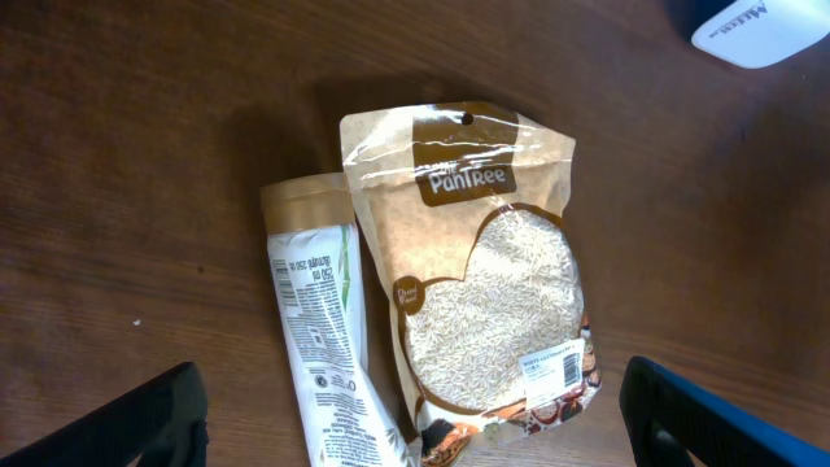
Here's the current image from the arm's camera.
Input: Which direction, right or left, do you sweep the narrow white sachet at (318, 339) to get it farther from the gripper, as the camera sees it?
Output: Left
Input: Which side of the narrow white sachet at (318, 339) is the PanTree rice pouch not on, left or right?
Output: Left
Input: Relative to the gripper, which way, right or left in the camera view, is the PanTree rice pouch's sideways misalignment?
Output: Right
